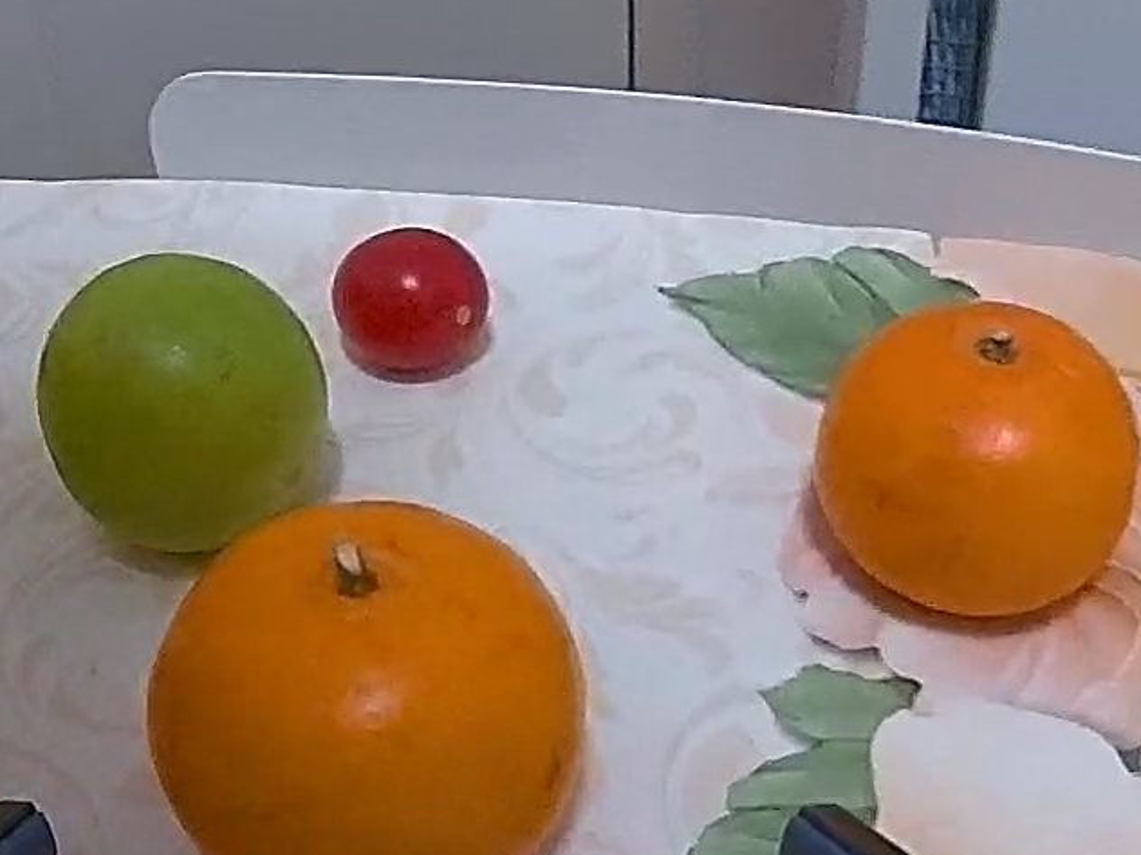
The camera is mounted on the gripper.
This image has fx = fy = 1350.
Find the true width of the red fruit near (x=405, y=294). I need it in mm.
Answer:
32 mm, roughly.
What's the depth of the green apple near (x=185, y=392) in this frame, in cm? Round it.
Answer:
Roughly 22 cm from the viewpoint.
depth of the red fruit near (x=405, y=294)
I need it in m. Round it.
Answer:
Close to 0.27 m.
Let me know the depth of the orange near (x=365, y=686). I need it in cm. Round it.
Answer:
The camera is 17 cm from the orange near (x=365, y=686).
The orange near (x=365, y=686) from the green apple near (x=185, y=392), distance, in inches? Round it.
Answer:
approx 3 in
